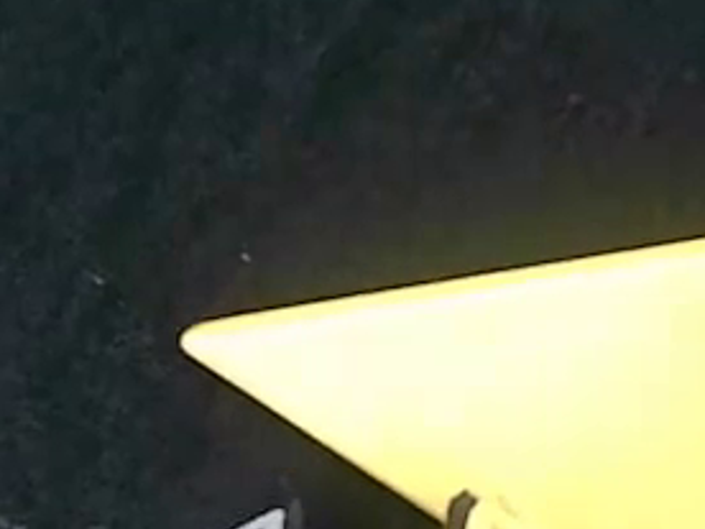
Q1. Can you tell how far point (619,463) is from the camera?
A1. About 4.7 inches

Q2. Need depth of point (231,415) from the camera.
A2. About 4.7 inches

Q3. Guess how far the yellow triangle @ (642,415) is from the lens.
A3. About 4.7 inches

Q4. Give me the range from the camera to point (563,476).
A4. About 4.7 inches

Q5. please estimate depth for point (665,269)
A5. About 4.6 inches

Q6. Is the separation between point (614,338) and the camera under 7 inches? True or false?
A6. True

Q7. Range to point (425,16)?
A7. About 4.6 inches

